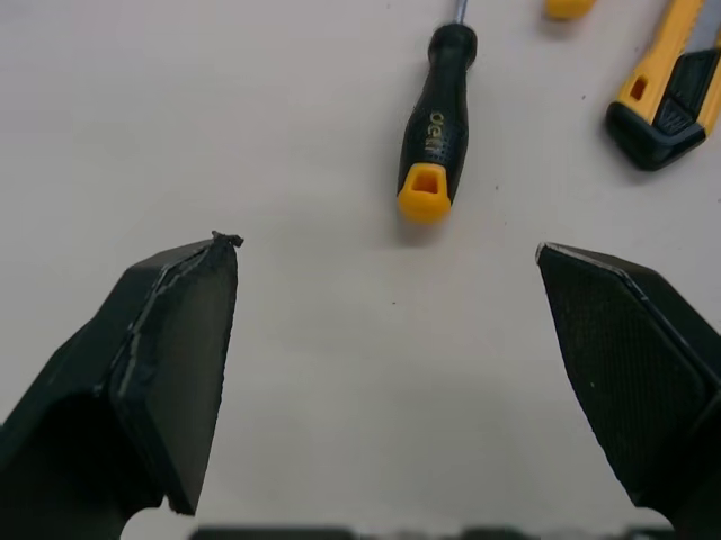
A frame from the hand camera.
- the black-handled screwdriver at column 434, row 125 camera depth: 14.8 centimeters
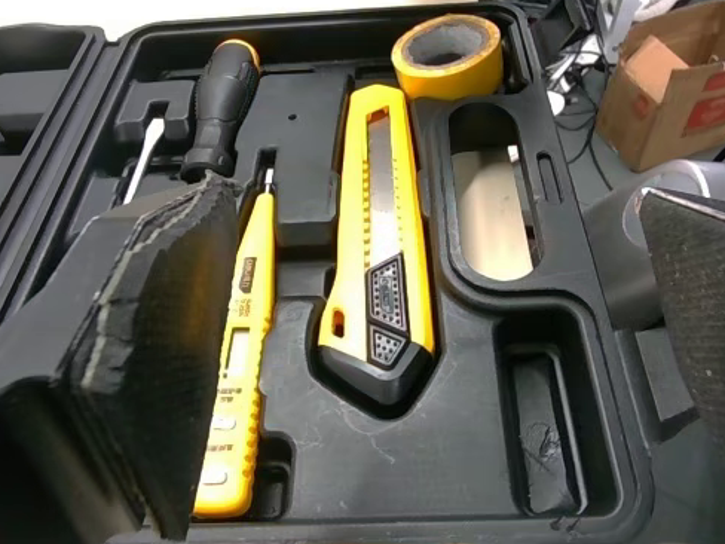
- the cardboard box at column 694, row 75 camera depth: 112.8 centimeters
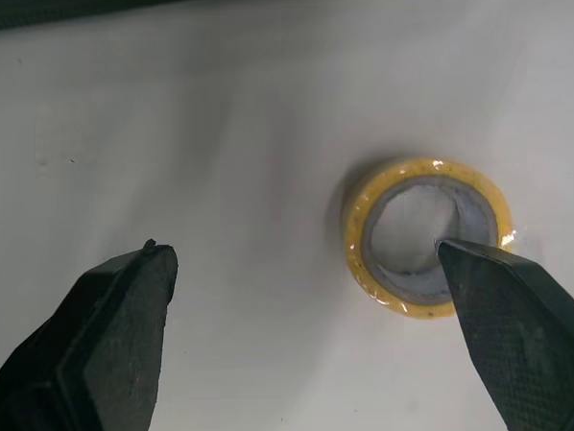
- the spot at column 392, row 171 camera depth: 10.0 centimeters
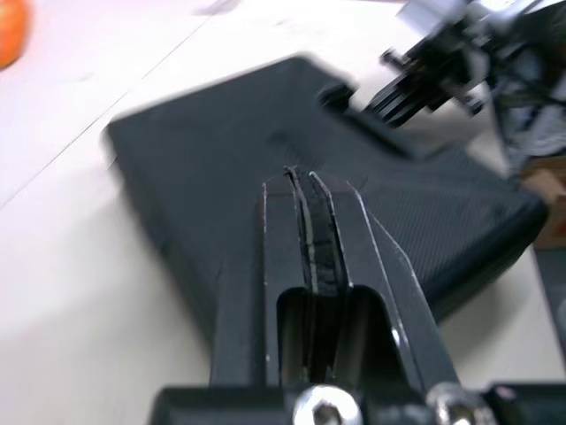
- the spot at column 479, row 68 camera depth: 25.1 centimeters
